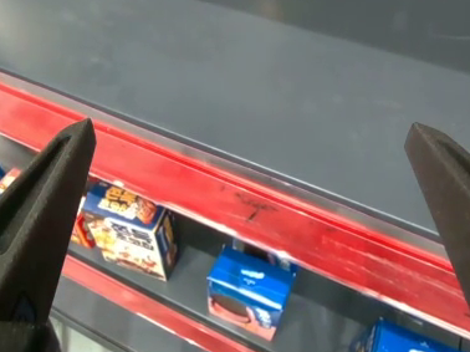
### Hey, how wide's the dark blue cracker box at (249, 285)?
The dark blue cracker box at (249, 285): about 9.0 cm.

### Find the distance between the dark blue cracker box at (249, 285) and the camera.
The camera is 45.9 cm from the dark blue cracker box at (249, 285).

